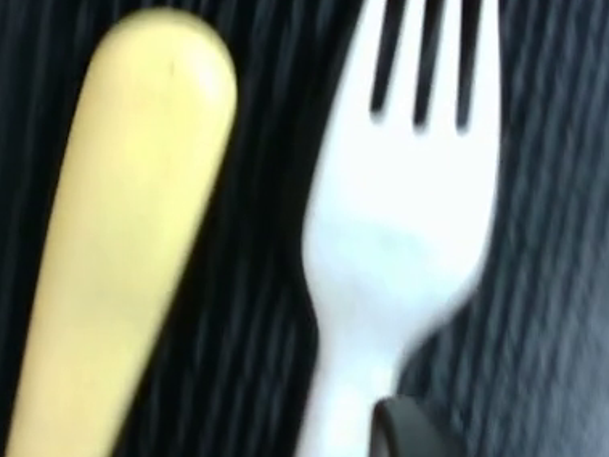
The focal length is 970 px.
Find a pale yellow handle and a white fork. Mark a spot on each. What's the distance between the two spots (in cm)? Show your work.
Pale yellow handle: pixel (150, 132), depth ≈ 14.2 cm
White fork: pixel (400, 209), depth ≈ 14.9 cm
Offset in the image plane ≈ 4.0 cm
Depth offset = 14.9 - 14.2 = 0.7 cm
Straight-line distance = √(offset in the image plane² + depth offset²) = √(4.0² + 0.7²) = 4.1 cm
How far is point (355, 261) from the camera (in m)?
0.151
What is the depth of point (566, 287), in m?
0.153
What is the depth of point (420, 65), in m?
0.148
